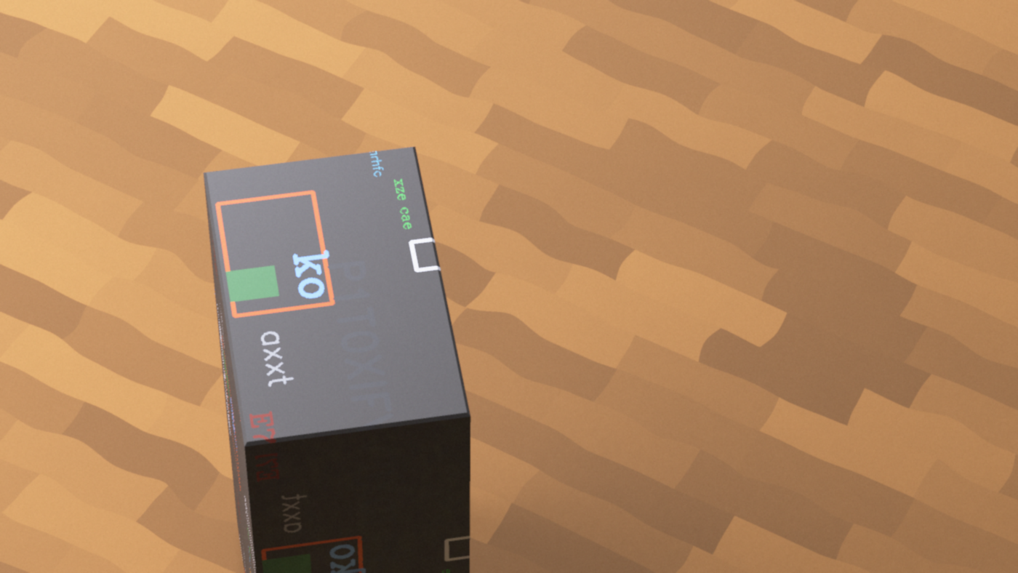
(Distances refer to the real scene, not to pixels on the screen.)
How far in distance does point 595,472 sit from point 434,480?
18.1 centimetres

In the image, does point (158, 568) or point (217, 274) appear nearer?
point (217, 274)

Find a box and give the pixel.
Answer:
[339, 368]

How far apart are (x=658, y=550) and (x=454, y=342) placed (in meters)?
0.186

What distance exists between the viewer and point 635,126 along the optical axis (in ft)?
3.554

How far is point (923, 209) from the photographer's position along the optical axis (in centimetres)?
106.2

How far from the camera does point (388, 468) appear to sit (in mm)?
813

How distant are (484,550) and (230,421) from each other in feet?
0.376

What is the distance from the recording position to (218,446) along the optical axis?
99.9 cm

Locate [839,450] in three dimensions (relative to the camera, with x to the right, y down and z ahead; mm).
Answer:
(104, 52, 1001)

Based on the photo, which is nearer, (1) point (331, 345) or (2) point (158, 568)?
(1) point (331, 345)

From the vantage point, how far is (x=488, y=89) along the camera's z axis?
109.3 centimetres

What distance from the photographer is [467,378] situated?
1.017 m

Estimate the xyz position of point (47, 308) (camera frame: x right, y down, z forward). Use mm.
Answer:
(-149, 7, 1032)

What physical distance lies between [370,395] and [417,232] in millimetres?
54

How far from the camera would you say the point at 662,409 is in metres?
1.010

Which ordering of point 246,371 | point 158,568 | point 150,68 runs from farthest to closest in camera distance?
1. point 150,68
2. point 158,568
3. point 246,371

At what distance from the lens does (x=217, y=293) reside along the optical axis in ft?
2.847
